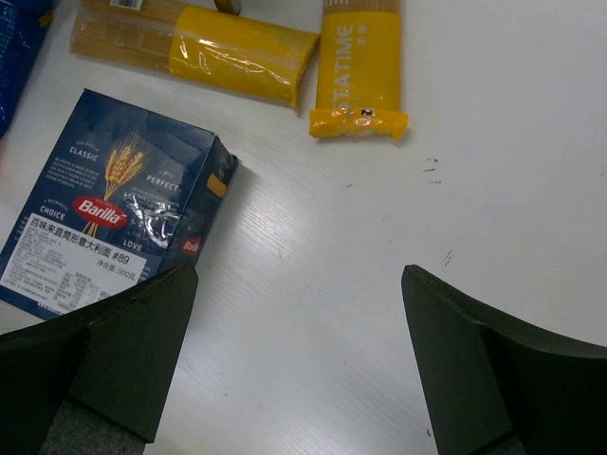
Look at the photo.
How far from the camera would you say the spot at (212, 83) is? About 15.5 inches from the camera.
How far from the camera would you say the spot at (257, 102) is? About 15.5 inches from the camera.
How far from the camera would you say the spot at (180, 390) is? About 13.9 inches from the camera.
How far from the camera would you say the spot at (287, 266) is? About 14.3 inches from the camera.
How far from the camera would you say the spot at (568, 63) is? About 14.7 inches from the camera.
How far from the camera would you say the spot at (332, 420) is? About 13.3 inches from the camera.
